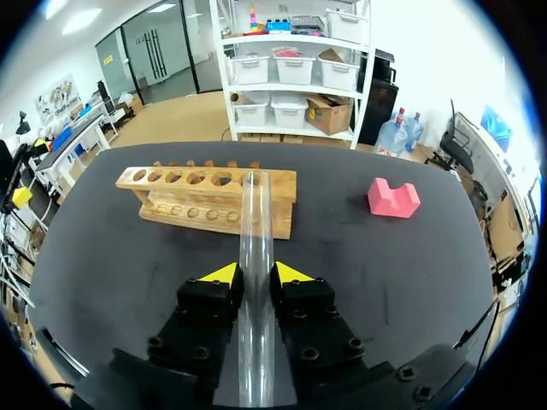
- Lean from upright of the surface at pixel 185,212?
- 81°
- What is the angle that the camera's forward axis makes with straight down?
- 36°
